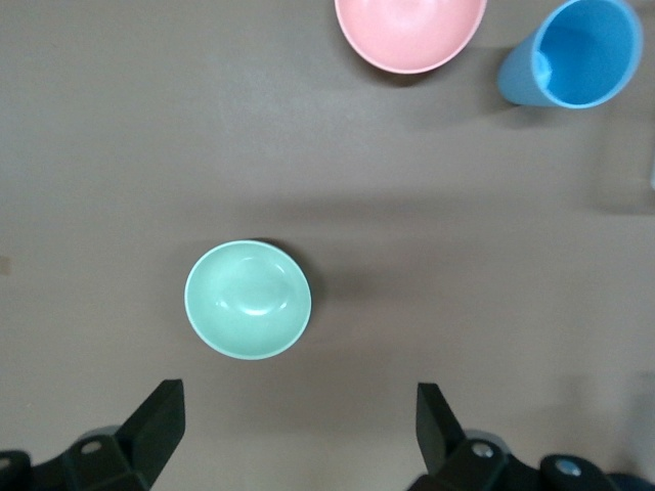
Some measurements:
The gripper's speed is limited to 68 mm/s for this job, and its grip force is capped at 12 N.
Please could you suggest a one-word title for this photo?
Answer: Tableware
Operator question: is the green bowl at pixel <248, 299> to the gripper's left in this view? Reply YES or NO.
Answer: YES.
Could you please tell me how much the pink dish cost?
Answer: Can't tell from the photo.
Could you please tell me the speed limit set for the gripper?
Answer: The gripper's speed limit is 68 mm/s.
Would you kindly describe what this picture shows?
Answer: A mint green bowl, a partly visible pink bowl and a blue cup are on a plain greyish surface, with black gripper parts at the bottom edge.
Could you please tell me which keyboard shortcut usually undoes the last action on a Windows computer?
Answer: Ctrl + Z
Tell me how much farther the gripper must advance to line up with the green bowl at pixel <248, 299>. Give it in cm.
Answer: 30.8 cm.
